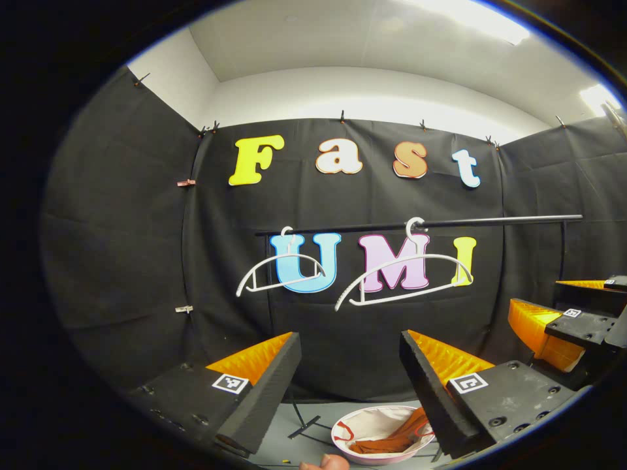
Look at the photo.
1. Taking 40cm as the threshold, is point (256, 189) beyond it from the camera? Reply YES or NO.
YES
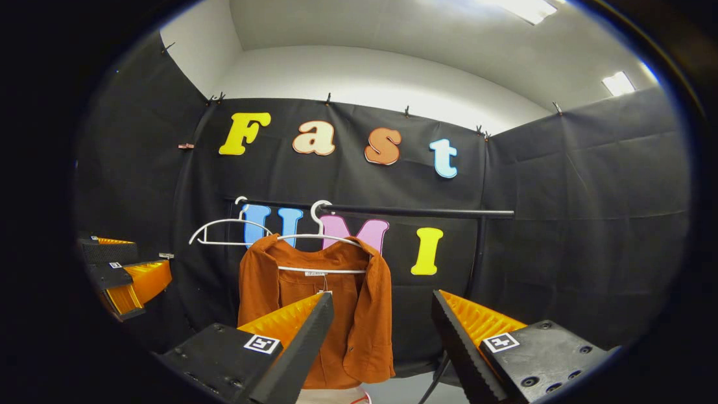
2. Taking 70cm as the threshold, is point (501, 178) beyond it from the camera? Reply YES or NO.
YES
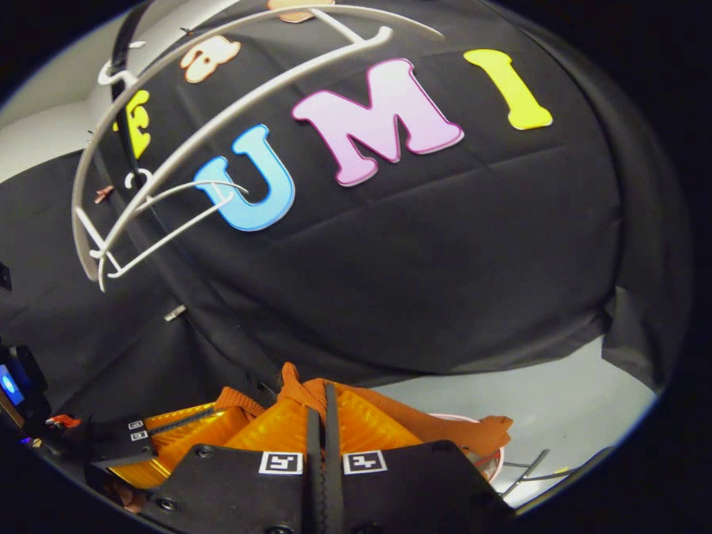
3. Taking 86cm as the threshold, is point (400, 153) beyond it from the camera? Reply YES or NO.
NO
